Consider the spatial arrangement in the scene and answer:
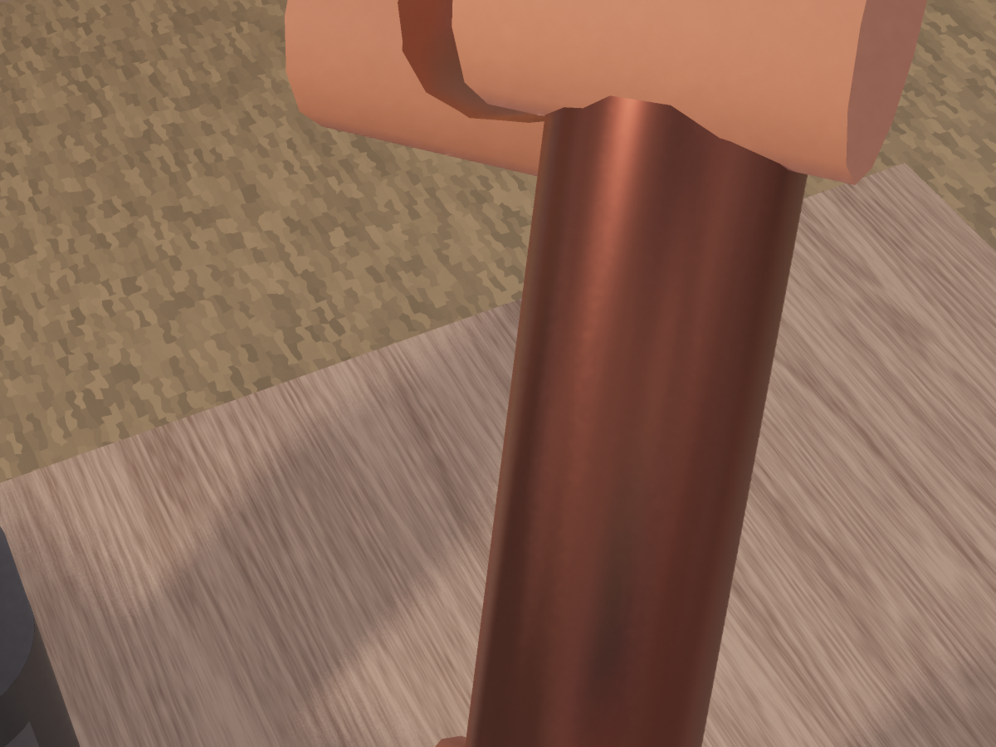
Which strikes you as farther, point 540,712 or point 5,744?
point 5,744

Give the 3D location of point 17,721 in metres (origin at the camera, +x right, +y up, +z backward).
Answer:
(-0.162, -0.118, -0.641)

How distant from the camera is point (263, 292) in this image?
2398mm

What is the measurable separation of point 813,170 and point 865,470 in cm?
47.2

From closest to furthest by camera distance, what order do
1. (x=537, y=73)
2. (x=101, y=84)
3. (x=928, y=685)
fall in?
(x=537, y=73), (x=928, y=685), (x=101, y=84)

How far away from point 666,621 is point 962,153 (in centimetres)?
216.4

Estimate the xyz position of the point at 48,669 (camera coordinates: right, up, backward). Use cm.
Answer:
(-15.7, -10.3, -66.3)

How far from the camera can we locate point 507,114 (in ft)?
1.790

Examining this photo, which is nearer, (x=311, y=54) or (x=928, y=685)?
(x=311, y=54)

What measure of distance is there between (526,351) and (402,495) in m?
0.425

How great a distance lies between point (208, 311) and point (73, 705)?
1.595m

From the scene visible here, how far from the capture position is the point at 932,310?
37.63 inches

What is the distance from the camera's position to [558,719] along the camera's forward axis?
485 millimetres

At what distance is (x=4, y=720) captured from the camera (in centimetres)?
63.5

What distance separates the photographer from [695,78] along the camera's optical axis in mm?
409

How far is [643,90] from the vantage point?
41.9 centimetres

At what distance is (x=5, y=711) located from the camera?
63.3cm

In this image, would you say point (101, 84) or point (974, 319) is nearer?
point (974, 319)

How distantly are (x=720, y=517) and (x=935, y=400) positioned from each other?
1.539 ft

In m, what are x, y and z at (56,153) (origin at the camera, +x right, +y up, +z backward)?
(-0.610, 0.303, -2.621)

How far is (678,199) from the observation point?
0.428 m

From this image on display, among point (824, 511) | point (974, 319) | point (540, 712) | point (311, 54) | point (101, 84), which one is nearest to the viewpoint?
point (540, 712)

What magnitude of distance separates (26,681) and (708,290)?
0.315m
